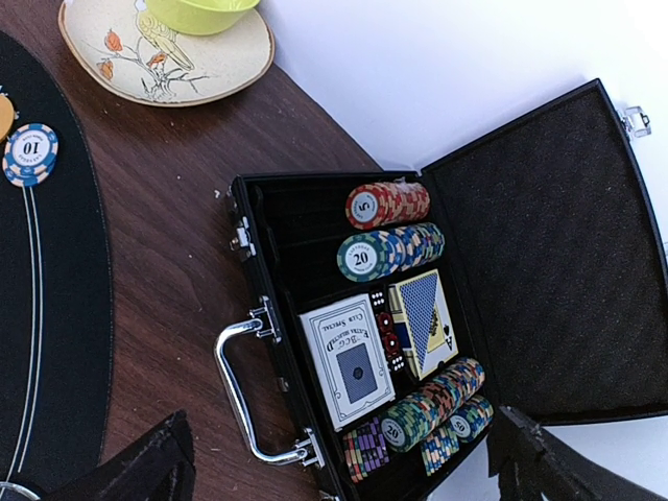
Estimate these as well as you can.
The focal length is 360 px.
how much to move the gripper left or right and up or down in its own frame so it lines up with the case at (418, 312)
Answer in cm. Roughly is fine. Move 7 cm to the right and 9 cm down.
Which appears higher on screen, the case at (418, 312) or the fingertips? The case at (418, 312) is higher in the picture.
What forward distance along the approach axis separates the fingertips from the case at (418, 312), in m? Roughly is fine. I'd say 0.20 m.
